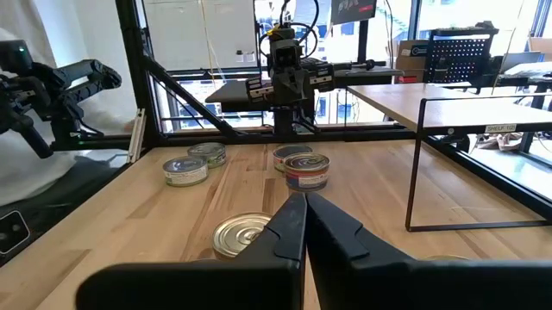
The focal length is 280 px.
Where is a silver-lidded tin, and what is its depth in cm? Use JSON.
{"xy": [185, 169], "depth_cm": 53.5}
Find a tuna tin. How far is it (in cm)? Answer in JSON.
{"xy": [279, 151], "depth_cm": 62.2}
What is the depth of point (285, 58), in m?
0.558
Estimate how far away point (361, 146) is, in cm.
70.6
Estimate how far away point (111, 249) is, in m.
0.367
